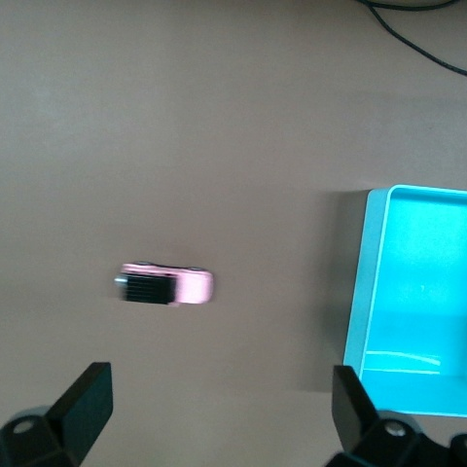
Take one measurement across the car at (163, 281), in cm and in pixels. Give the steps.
Actual size: about 5.8 cm
Edge pixels: (162, 304), (165, 265)
Size in the image = sqrt((165 - 162)^2 + (304 - 265)^2) = 39 px
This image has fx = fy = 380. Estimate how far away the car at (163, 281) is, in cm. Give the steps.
Distance from the camera = focal length * actual size / size in the image = 380 * 5.8 / 39 = 56.5 cm
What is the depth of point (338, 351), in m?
0.62
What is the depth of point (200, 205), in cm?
56.8
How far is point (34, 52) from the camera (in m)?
0.52
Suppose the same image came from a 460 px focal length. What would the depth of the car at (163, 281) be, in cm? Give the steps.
Distance from the camera = focal length * actual size / size in the image = 460 * 5.8 / 39 = 68.4 cm
